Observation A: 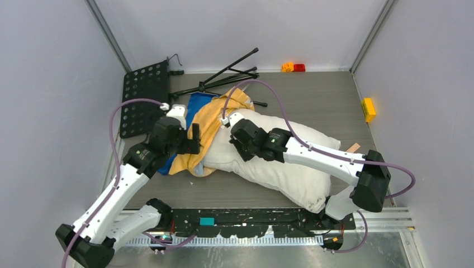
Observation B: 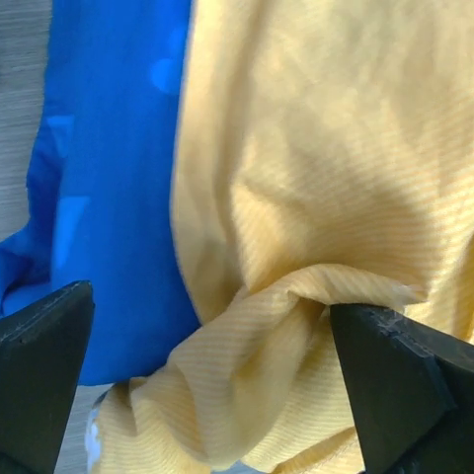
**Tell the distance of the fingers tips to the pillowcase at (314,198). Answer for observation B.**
0.049 m

